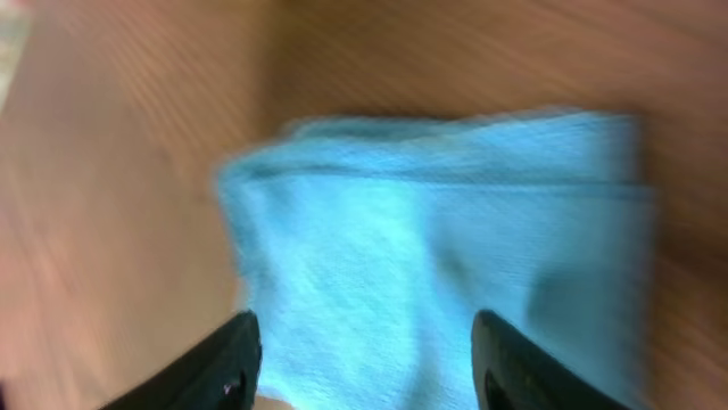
Input: Relative to the gripper, where exactly is the ribbed blue cloth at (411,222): left/right, above/below, ahead/behind? Reply in plain English.
Output: Roughly 2.1 cm to the right, 0.0 cm up and 6.4 cm forward.
